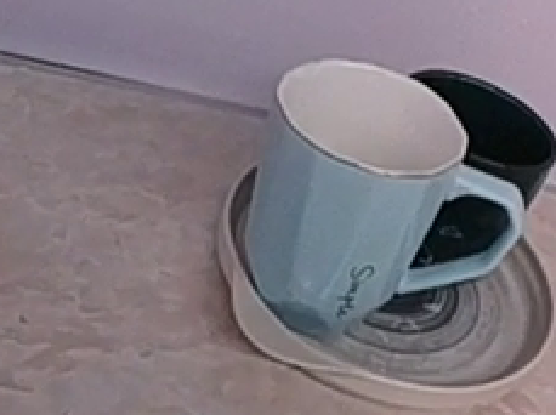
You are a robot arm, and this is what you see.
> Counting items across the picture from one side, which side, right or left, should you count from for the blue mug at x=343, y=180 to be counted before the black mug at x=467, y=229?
Left.
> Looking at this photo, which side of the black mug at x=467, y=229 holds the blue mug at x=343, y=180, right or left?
Left.
